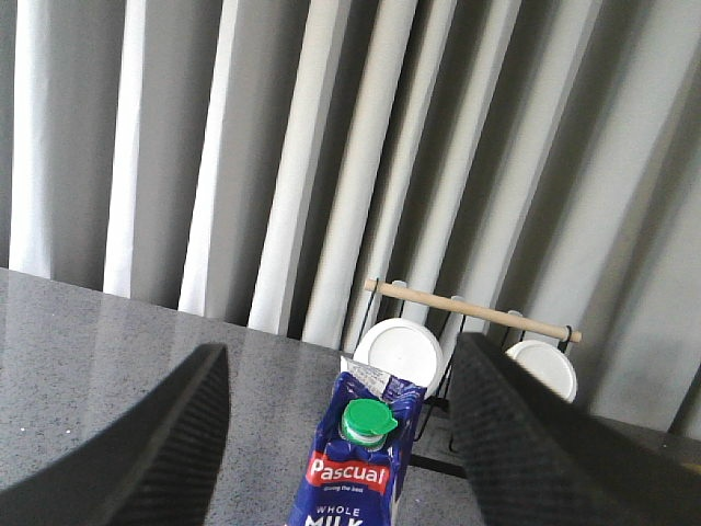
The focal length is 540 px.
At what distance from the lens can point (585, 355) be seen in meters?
0.820

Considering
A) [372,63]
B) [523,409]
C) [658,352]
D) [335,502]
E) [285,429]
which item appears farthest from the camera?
[658,352]

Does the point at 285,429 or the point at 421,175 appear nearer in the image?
the point at 285,429

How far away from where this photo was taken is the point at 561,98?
0.667 m

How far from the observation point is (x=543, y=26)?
0.658 m

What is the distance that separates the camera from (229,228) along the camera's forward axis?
774mm

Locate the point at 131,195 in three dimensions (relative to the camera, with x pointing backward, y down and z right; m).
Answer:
(-0.750, -0.060, -0.304)

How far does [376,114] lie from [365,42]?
9.8 centimetres

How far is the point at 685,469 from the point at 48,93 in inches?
32.14

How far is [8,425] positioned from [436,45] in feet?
2.036

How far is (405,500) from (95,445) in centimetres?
54.6

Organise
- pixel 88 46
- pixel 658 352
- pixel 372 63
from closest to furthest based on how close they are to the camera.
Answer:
pixel 372 63, pixel 88 46, pixel 658 352

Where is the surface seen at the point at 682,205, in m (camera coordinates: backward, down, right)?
(-0.725, -0.044, 0.445)

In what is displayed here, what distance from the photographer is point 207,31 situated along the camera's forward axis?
2.383ft

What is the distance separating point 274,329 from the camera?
815 mm

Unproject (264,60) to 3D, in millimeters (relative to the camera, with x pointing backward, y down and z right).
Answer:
(-710, -234, -114)

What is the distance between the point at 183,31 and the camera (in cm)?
70.6

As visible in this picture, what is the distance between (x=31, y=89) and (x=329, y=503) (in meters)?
0.656

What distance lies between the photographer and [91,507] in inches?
2.49

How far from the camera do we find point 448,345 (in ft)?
2.499

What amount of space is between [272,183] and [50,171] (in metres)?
0.307

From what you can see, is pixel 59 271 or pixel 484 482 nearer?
pixel 484 482

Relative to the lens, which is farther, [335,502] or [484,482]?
[335,502]
